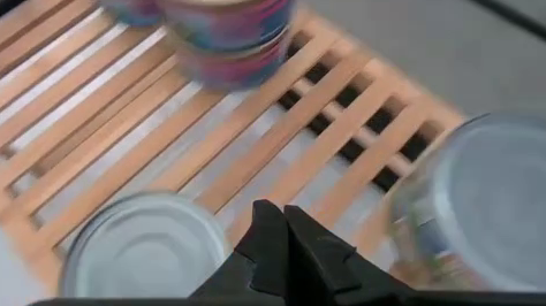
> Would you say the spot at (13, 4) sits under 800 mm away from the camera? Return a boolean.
true
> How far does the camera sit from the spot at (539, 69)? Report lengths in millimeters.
1493 mm
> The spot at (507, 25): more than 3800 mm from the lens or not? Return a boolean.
false
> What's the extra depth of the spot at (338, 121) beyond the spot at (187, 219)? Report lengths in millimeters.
58 mm
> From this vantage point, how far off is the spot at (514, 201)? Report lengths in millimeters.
161 mm
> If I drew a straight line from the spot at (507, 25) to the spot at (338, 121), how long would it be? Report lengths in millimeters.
1702 mm
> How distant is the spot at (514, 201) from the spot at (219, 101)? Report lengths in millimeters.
176 mm
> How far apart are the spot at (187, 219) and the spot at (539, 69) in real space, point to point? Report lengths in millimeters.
1724 mm
